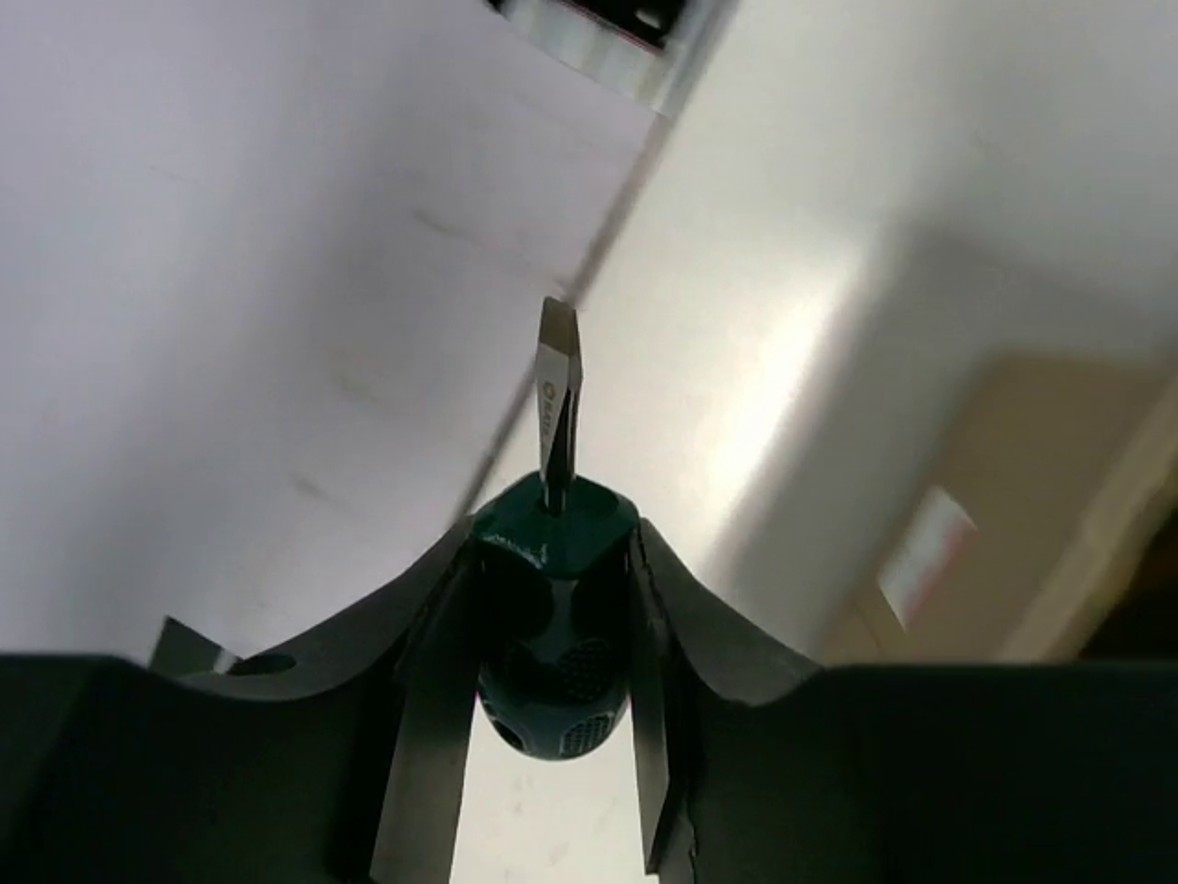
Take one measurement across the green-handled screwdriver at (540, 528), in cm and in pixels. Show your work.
Actual size ≈ 2.7 cm
Endpoints: (475, 524), (628, 534)
Apparent size = √((628 − 475)² + (534 − 524)²) = 153 px
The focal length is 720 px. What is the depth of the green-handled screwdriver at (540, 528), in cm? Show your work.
Distance from the camera = focal length × actual size / apparent size = 720 × 2.7 / 153 = 12.7 cm
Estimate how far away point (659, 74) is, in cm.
33.8
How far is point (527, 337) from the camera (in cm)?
37.1
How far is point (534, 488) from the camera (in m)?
0.130
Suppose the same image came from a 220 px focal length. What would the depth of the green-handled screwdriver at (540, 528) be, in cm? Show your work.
Distance from the camera = focal length × actual size / apparent size = 220 × 2.7 / 153 = 3.9 cm
